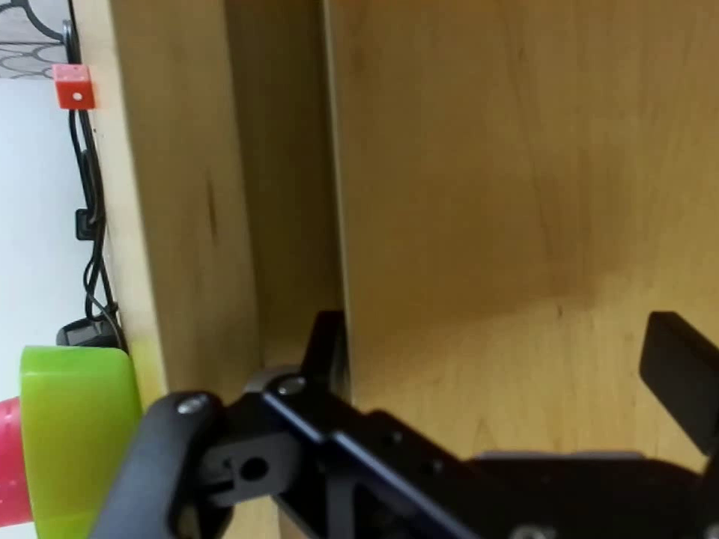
The surface at (x=246, y=412) sits 0.11m from the camera.
Between the surface at (x=55, y=483) and the surface at (x=176, y=488), the greater distance from the camera belongs to the surface at (x=55, y=483).
The z-distance from the camera to the surface at (x=323, y=245) is 0.15m.
The surface at (x=374, y=483) lies at roughly 0.08m from the camera.
The depth of the surface at (x=246, y=208) is 0.14m.
